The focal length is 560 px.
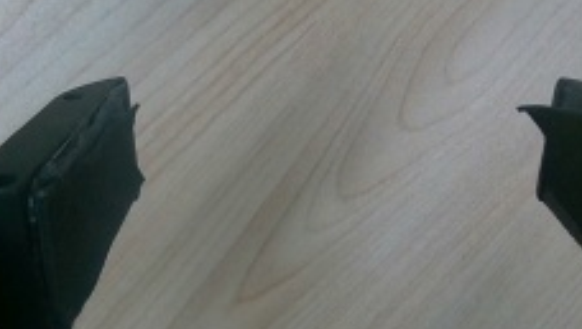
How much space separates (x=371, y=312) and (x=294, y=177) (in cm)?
5.1

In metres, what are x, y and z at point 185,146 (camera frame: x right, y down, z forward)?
(-0.034, -0.006, 0.178)

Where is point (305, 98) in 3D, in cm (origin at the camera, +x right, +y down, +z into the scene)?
(0.5, -2.2, 18.0)

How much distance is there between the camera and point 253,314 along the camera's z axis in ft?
0.60

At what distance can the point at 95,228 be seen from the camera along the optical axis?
0.286 ft

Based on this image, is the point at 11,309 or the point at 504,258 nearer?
the point at 11,309

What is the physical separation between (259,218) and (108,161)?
9.3cm

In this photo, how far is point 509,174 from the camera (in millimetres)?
185

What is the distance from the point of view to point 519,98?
7.25 inches

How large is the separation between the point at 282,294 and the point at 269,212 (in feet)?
0.09

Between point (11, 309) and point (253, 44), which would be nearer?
point (11, 309)

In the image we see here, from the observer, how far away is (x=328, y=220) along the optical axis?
182 mm

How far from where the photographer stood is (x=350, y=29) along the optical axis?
179mm

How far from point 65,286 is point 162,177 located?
0.337ft

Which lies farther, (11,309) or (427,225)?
(427,225)

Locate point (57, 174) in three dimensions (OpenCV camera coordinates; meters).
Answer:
(-0.031, 0.001, 0.074)

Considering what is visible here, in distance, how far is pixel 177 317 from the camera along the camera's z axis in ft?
0.59

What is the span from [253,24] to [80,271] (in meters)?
0.12

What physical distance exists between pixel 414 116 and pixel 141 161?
0.295 ft

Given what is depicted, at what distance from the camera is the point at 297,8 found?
0.18m

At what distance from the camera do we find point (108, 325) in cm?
18.0
